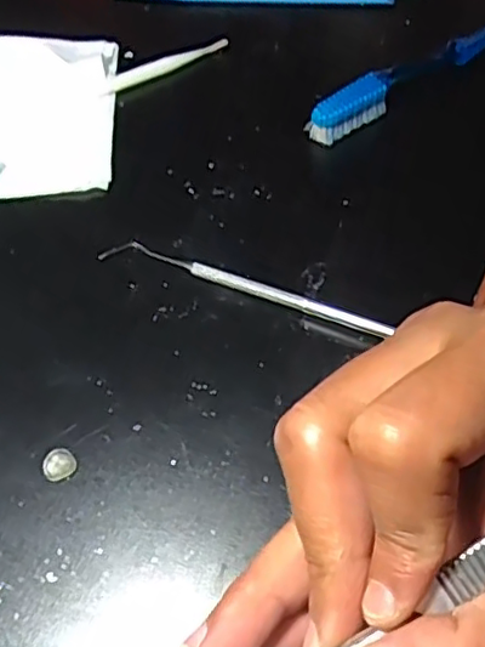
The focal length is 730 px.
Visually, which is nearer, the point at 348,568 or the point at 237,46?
the point at 348,568

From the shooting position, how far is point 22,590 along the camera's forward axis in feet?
0.756

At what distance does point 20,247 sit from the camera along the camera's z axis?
0.994 feet

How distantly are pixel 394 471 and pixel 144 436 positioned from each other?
5.13 inches

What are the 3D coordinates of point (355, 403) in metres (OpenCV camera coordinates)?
(0.026, 0.019, 0.167)

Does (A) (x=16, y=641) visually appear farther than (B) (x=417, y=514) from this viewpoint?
Yes

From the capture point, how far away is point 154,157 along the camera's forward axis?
321 millimetres

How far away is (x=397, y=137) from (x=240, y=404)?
15.3 cm

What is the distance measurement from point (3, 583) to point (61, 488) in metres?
0.034

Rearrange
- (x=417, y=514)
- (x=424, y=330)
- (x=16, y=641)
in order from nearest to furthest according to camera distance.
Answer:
(x=417, y=514)
(x=424, y=330)
(x=16, y=641)

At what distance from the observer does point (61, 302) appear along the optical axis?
0.287 metres

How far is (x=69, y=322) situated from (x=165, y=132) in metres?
0.099

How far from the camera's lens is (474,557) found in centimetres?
15.6

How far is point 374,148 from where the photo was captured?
332 mm

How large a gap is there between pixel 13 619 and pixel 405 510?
0.142 metres

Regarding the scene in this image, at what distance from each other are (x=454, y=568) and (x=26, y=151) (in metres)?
0.255

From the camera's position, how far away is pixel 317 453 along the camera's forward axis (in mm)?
163

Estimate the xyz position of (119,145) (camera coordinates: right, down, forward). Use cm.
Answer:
(-5.3, -7.7, 32.7)

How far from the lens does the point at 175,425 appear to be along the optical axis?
25.6 cm

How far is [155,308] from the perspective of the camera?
0.924ft

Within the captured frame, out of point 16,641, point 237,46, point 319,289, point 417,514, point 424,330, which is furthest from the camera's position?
point 237,46

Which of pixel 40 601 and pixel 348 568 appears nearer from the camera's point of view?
pixel 348 568

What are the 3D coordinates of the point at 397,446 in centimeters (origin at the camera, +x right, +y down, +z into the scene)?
(3.1, 2.4, 14.1)
